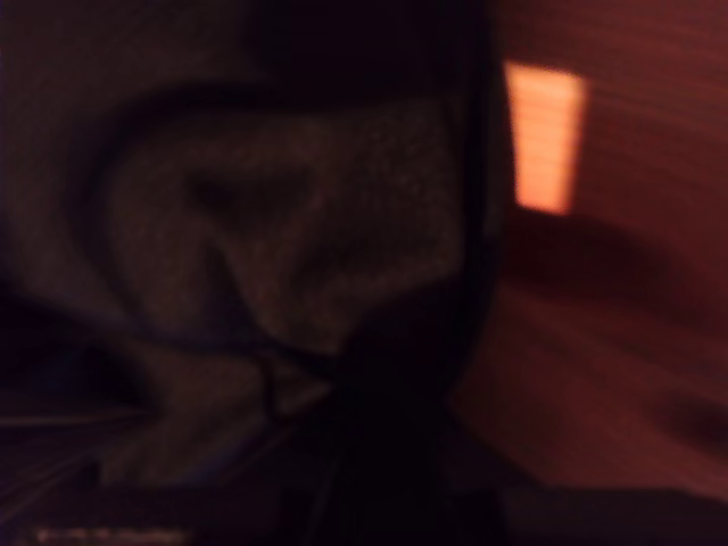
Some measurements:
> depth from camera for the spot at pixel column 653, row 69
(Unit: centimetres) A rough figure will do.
9 cm
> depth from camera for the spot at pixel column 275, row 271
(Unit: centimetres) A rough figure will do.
15 cm
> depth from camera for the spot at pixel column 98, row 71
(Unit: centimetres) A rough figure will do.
15 cm
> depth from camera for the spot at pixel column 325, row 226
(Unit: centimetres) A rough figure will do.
14 cm
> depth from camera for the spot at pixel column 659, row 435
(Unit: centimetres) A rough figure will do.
11 cm
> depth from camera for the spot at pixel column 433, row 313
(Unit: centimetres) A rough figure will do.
13 cm
